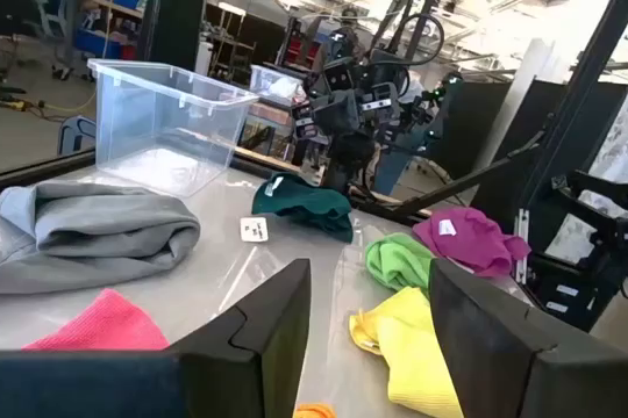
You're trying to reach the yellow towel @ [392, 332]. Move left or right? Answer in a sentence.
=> With the gripper as reference, the yellow towel @ [392, 332] sits to the right.
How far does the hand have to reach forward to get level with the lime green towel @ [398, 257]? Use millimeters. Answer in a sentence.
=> The forward offset of the lime green towel @ [398, 257] from the gripper's fingertips along the approach axis is 337 mm.
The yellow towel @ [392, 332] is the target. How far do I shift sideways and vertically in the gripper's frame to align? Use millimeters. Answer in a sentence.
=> Aligning the claw with the yellow towel @ [392, 332] in the gripper's frame takes 40 mm to the right and 178 mm down.
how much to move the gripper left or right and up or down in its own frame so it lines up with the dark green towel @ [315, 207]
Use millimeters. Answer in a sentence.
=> The in-plane displacement from the gripper axis to the dark green towel @ [315, 207] amounts to 46 mm to the left and 123 mm down.
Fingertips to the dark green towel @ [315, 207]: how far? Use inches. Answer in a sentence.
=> The straight-line distance between the gripper tips and the dark green towel @ [315, 207] is 17.1 in.
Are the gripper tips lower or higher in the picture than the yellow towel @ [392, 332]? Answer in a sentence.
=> In the picture, the gripper tips appear higher than the yellow towel @ [392, 332].
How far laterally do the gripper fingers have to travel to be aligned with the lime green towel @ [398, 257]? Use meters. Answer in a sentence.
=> The off-center distance of the lime green towel @ [398, 257] from the gripper centerline is 0.063 m to the right.
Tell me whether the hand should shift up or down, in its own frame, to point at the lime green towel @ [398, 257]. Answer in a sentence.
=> To aim directly at the lime green towel @ [398, 257], the end effector must shift, in its own frame, down.
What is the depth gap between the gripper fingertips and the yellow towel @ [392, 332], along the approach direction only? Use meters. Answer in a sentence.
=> The forward offset of the yellow towel @ [392, 332] from the gripper's fingertips along the approach axis is 0.205 m.
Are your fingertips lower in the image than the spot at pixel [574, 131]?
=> Yes.
